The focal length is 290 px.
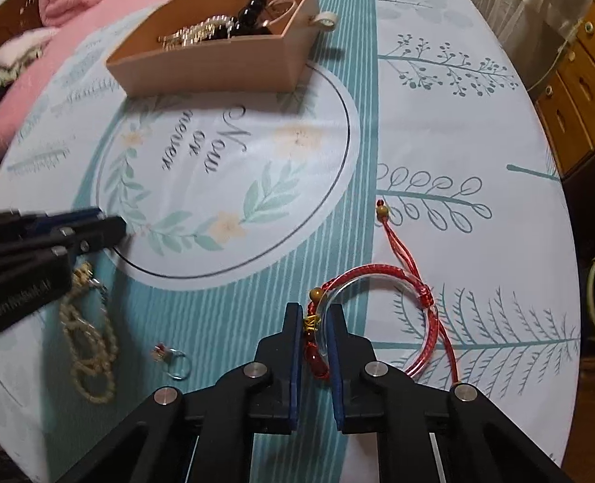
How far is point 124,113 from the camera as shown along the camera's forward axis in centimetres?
21.4

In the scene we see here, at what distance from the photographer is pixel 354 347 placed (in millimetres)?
93

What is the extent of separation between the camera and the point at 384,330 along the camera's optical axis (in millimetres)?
132

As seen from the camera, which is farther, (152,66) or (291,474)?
(152,66)

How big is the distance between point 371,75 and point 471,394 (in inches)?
8.24

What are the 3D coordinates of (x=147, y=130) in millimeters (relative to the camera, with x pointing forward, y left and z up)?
(199, 121, 88)

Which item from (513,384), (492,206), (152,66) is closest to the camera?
(513,384)

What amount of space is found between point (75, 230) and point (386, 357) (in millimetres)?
172

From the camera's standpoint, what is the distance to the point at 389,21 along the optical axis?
0.699ft

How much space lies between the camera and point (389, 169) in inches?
6.27

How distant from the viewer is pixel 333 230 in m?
0.152

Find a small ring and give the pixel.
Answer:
(176, 360)

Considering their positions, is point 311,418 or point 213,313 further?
point 213,313

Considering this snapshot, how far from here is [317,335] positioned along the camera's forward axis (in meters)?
0.130

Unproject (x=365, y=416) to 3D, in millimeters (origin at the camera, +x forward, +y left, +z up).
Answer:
(66, -17, -46)

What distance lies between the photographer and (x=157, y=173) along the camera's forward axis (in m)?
0.182

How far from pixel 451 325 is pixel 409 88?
16.2cm

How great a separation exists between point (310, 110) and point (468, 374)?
0.185 metres

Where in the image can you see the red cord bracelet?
(375, 291)
